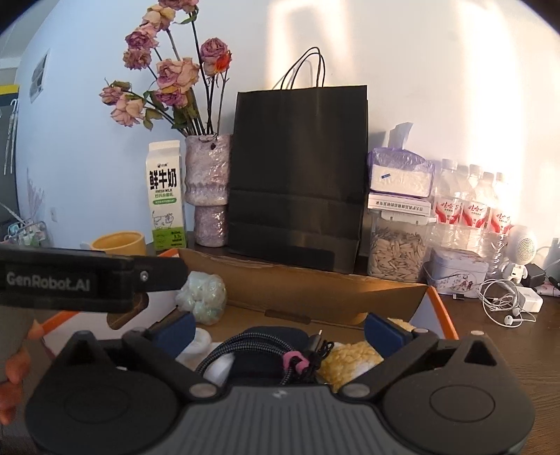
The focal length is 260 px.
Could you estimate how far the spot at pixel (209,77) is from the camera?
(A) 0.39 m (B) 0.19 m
(A) 0.39 m
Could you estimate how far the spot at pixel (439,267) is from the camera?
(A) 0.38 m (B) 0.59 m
(A) 0.38 m
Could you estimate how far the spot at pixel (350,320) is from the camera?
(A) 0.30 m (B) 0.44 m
(A) 0.30 m
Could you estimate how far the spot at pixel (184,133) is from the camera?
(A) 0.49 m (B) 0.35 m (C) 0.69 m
(A) 0.49 m
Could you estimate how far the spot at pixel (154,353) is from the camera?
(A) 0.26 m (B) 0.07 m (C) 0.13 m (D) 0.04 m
(B) 0.07 m
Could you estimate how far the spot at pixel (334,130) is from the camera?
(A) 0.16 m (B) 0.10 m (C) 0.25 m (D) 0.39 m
(D) 0.39 m
